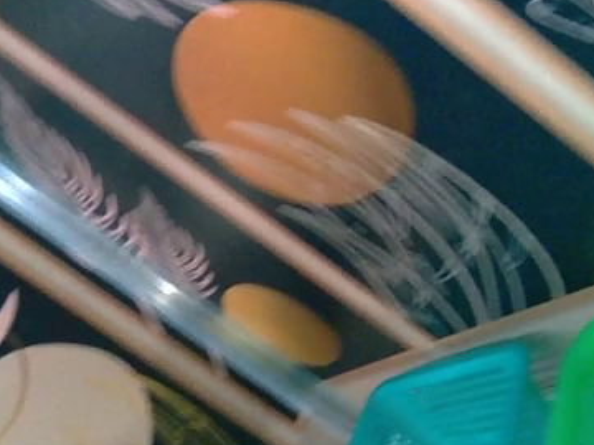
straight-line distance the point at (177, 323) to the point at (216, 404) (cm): 13.0
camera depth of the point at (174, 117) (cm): 66.6
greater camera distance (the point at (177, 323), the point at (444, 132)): point at (177, 323)
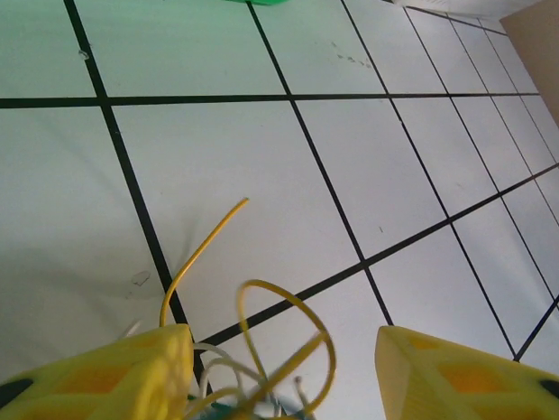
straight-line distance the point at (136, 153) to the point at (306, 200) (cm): 8.2
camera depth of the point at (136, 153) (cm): 13.8
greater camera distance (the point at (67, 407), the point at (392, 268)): point at (392, 268)
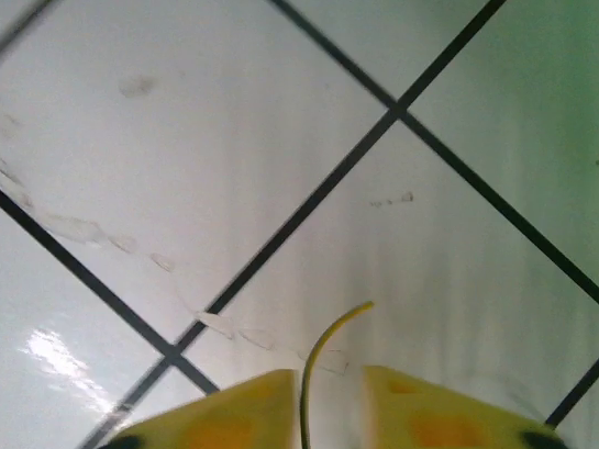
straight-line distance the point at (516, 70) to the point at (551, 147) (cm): 2.6
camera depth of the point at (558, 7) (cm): 13.3
